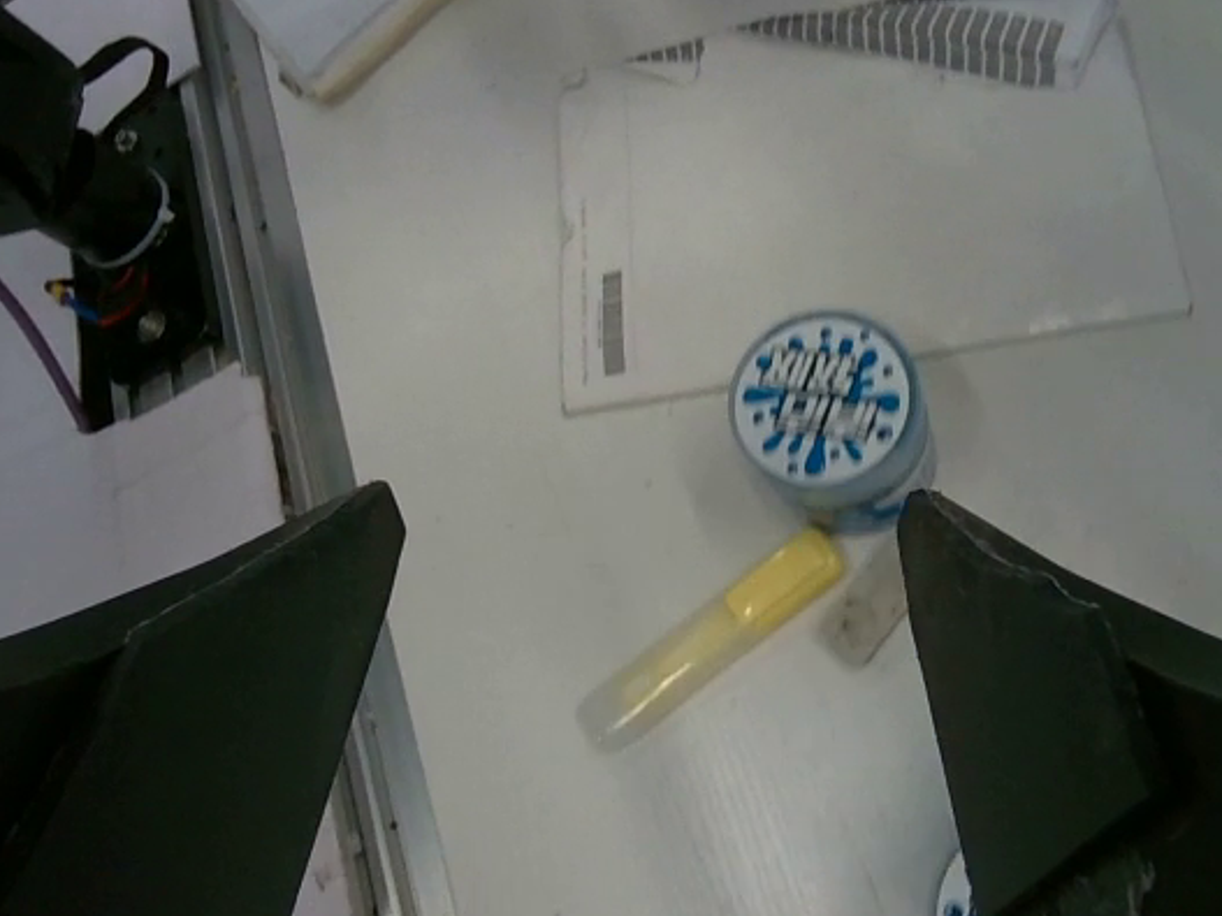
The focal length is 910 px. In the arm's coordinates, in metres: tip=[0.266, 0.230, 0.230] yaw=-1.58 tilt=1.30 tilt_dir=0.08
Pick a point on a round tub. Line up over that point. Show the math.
Round tub: pixel (826, 406)
Spot straight below the gripper: (839, 667)
Gap right in the picture ≈ 0.010 m
Gap up in the picture ≈ 0.074 m
Picture right, in the arm's axes = (cos(yaw), sin(yaw)) = (cos(-1.58), sin(-1.58)) = (-0.009, -1.000)
Picture up, in the arm's axes = (-sin(yaw), cos(yaw)) = (1.000, -0.009)
Move = gap right × picture right + gap up × picture up = 0.010 × (-0.009, -1.000) + 0.074 × (1.000, -0.009) = (0.074, -0.011) m
New position = tip + move = (0.266, 0.230) + (0.074, -0.011) = (0.340, 0.219) m
Distance to move = √(0.074² + (-0.011)²) = 0.075 m
Lined up before the move (within 0.02 m)? 0.075 ≥ 0.02, so no
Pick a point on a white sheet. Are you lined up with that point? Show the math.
White sheet: pixel (873, 212)
Spot straight below the gripper: (839, 667)
Gap right in the picture ≈ 0.026 m
Gap up in the picture ≈ 0.186 m
Picture right, in the arm's axes = (cos(yaw), sin(yaw)) = (cos(-1.58), sin(-1.58)) = (-0.009, -1.000)
Picture up, in the arm's axes = (-sin(yaw), cos(yaw)) = (1.000, -0.009)
Move = gap right × picture right + gap up × picture up = 0.026 × (-0.009, -1.000) + 0.186 × (1.000, -0.009) = (0.186, -0.028) m
New position = tip + move = (0.266, 0.230) + (0.186, -0.028) = (0.452, 0.202) m
Distance to move = √(0.186² + (-0.028)²) = 0.188 m
Lined up (within 0.02 m)? 0.188 ≥ 0.02, so no
